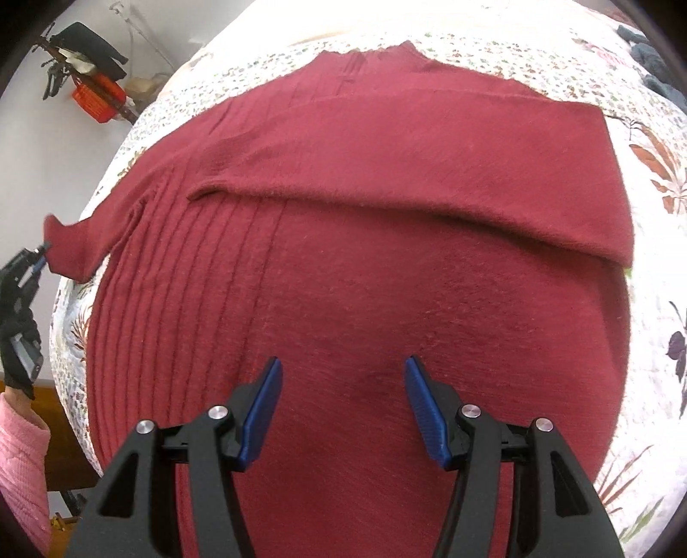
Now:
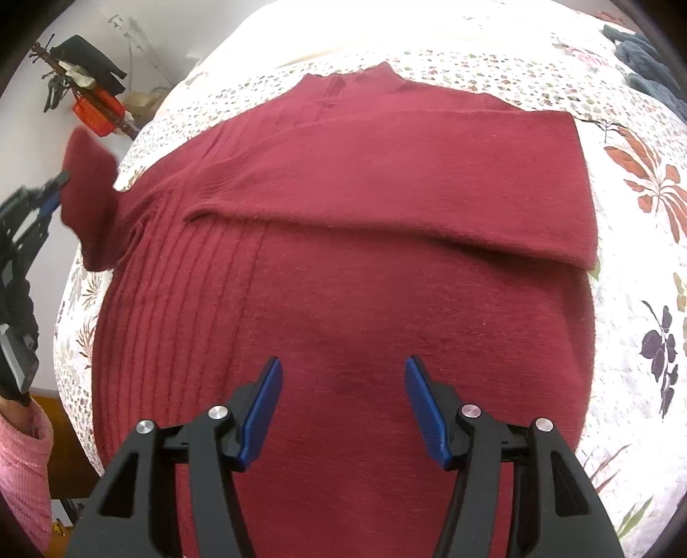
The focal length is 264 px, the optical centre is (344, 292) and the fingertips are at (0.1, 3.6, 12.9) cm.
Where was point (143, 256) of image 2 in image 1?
[142, 239]
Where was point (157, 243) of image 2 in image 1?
[157, 225]
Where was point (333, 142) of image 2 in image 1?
[358, 116]
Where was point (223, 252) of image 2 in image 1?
[234, 232]
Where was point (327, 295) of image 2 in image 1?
[356, 283]
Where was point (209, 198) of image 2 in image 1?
[216, 175]
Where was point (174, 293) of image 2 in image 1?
[176, 280]
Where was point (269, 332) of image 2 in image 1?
[289, 324]
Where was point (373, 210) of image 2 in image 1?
[408, 189]
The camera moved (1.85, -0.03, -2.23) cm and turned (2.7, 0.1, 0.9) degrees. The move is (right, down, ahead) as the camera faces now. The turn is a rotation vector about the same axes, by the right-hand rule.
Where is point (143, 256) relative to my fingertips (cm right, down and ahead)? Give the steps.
In image 1: (142, 239)
Lens distortion: too large to triangulate
Depth ~ 23.7 cm
Right of the camera ~ -23.1 cm
Down from the camera ~ -4.2 cm
From the fingertips = (right, down, depth) - fingertips = (-23.1, -4.2, 23.7) - (0.1, 3.6, 12.9) = (-23.2, -7.8, 10.8) cm
Would the fingertips close on that exact spot? no
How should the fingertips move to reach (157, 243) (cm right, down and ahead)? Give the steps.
In image 1: (157, 225)
Lens distortion: too large to triangulate
Depth ~ 23.8 cm
Right of the camera ~ -20.9 cm
Down from the camera ~ -5.5 cm
From the fingertips = (right, down, depth) - fingertips = (-20.9, -5.5, 23.8) - (0.1, 3.6, 12.9) = (-21.0, -9.1, 10.9) cm
Would the fingertips close on that exact spot? no
